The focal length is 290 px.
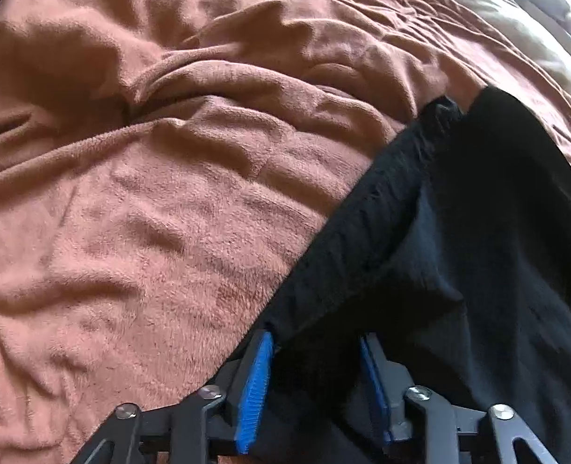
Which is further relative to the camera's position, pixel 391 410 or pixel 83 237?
pixel 83 237

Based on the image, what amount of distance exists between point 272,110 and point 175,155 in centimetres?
6.2

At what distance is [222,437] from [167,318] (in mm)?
63

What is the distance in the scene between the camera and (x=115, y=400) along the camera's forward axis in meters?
0.089

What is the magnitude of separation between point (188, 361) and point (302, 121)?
0.466 ft

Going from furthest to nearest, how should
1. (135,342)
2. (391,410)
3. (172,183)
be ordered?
(172,183) → (135,342) → (391,410)

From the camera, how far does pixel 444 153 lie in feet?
0.485

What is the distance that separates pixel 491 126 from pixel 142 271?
222mm

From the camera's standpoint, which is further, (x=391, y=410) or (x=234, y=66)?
(x=234, y=66)

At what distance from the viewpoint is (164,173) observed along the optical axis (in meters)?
0.143

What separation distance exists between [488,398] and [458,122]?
165 millimetres

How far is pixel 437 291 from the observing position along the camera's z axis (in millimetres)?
116

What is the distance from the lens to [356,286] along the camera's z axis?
0.118m

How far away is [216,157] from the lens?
149 millimetres

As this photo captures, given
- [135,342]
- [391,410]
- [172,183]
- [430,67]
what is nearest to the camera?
[391,410]

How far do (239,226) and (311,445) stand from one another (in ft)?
0.331

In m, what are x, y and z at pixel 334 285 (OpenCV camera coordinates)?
(0.021, 0.023, 0.118)

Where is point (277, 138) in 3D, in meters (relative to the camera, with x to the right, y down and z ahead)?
(-0.005, -0.053, 0.158)

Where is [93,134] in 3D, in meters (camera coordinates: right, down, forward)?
(-0.122, -0.065, 0.144)

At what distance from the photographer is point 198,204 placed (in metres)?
0.137

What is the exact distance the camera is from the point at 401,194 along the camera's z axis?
138 mm

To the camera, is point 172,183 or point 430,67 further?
point 430,67

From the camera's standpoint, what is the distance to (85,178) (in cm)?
13.6
